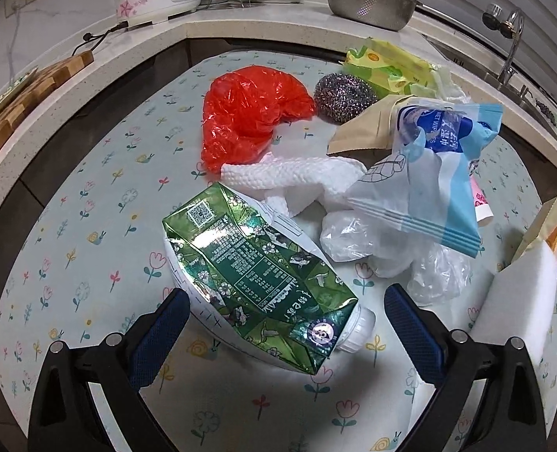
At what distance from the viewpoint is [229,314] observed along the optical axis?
112mm

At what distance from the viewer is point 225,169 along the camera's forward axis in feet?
0.546

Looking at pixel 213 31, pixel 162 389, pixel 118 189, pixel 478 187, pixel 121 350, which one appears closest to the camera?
pixel 121 350

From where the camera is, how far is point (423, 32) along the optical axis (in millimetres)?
542

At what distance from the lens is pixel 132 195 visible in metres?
0.192

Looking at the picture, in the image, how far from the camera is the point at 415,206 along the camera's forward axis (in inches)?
4.22

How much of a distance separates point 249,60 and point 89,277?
16.61 inches

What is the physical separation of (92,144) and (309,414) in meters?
0.434

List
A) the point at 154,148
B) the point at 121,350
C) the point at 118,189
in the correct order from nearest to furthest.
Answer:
the point at 121,350, the point at 118,189, the point at 154,148

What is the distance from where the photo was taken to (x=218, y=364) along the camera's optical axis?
126 mm

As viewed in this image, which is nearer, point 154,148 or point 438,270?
point 438,270

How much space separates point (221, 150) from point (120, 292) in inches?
5.18

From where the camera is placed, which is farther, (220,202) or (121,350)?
(220,202)

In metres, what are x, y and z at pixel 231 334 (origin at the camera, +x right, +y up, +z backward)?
(-0.023, -0.054, -0.109)

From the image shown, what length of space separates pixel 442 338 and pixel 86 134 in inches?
17.53

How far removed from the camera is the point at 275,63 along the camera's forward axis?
0.356 m

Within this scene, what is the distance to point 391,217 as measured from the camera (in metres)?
0.120

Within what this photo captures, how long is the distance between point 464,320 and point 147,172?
1.022ft

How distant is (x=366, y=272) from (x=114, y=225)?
0.679ft

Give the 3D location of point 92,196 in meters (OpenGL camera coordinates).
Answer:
(-0.191, 0.028, -0.190)

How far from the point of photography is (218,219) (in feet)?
0.445

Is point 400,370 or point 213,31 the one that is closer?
point 400,370

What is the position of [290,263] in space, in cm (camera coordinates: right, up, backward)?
(0.6, -2.0, -12.4)
